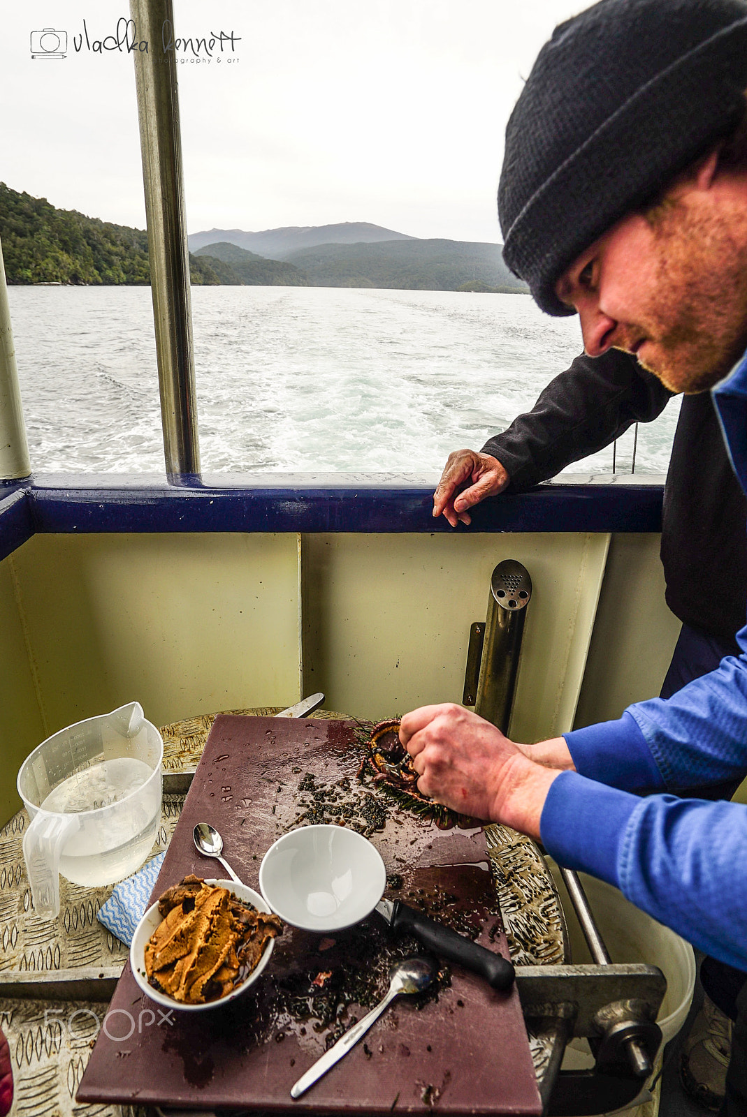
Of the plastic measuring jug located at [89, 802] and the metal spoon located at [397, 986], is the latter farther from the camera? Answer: no
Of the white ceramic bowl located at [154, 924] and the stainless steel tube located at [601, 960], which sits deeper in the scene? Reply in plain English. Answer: My answer is the stainless steel tube.
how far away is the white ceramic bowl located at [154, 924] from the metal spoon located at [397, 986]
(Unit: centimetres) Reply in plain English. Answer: Estimated: 20.0 centimetres.
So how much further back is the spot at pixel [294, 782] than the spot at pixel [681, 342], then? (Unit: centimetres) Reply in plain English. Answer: About 15.2 centimetres.
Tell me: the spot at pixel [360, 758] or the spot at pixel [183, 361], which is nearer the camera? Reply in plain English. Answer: That's the spot at pixel [360, 758].
